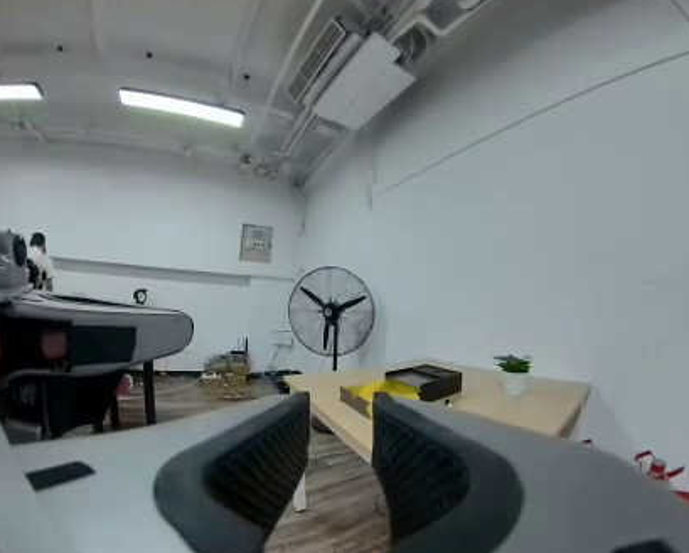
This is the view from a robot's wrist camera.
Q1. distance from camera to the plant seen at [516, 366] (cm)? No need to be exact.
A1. The depth is 82 cm.

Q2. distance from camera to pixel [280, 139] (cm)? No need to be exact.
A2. The depth is 294 cm.

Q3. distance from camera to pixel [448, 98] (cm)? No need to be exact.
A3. The depth is 155 cm.

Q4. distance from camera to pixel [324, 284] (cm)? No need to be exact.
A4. The depth is 214 cm.

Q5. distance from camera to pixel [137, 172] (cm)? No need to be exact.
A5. The depth is 262 cm.

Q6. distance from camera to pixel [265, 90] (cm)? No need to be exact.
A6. The depth is 225 cm.

